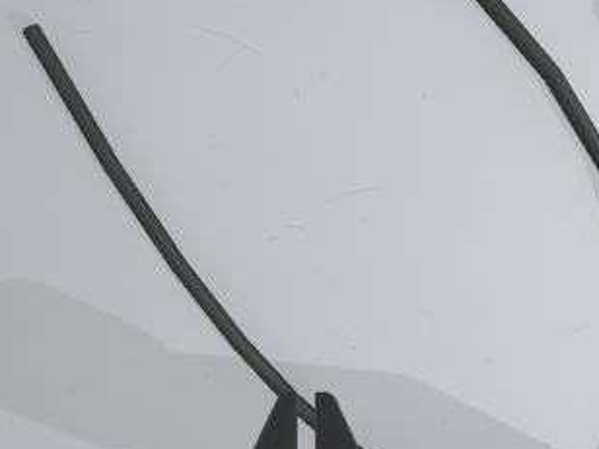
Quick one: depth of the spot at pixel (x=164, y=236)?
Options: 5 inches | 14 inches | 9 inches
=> 9 inches
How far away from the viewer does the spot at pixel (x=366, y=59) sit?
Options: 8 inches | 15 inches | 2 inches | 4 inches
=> 8 inches
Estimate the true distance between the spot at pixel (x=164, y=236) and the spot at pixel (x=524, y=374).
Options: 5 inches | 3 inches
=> 5 inches
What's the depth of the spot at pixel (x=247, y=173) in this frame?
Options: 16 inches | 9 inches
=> 9 inches
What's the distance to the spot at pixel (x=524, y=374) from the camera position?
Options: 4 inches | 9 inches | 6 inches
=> 9 inches
